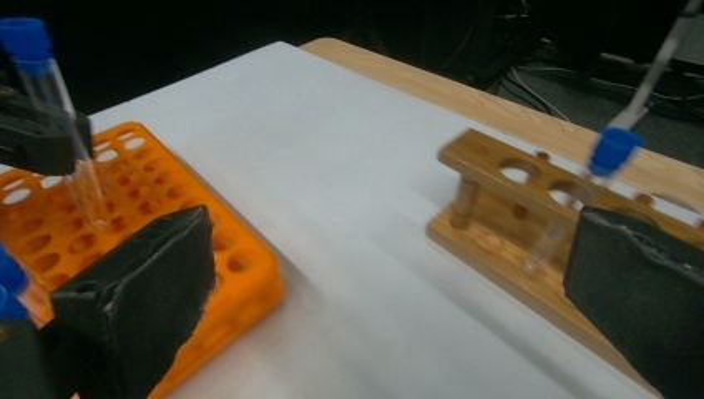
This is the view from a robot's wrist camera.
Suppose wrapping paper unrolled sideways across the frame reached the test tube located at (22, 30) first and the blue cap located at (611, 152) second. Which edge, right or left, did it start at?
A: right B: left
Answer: B: left
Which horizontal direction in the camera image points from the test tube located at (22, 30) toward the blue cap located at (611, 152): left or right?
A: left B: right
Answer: B: right
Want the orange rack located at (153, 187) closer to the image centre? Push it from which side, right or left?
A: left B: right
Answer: A: left
